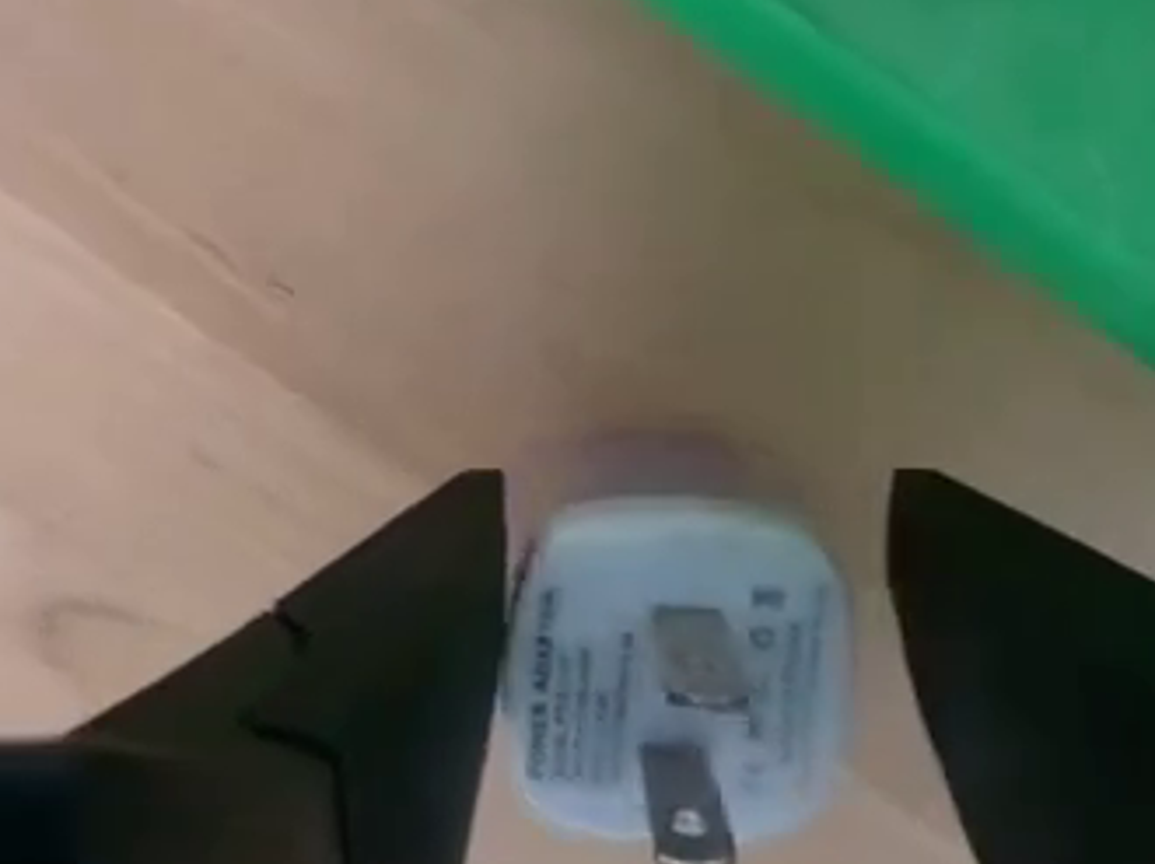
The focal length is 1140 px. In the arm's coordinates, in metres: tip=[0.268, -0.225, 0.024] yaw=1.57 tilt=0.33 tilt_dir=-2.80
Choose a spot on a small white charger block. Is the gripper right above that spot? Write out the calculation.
Small white charger block: pixel (677, 669)
Spot straight below the gripper: (695, 512)
Error right in the picture ≈ -0.001 m
Error up in the picture ≈ -0.013 m
Picture right, in the arm's axes = (cos(yaw), sin(yaw)) = (cos(1.57), sin(1.57)) = (0.001, 1.000)
Picture up, in the arm's axes = (-sin(yaw), cos(yaw)) = (-1.000, 0.001)
Move = error right · picture right + error up · picture up = -0.001 · (0.001, 1.000) + (-0.013) · (-1.000, 0.001) = (0.013, -0.001) m
Goal = tip + move = (0.268, -0.225) + (0.013, -0.001) = (0.281, -0.226) m
Length of the move = √(0.013² + (-0.001)²) = 0.013 m
Lined up (within 0.02 m)? 0.013 < 0.02, so yes
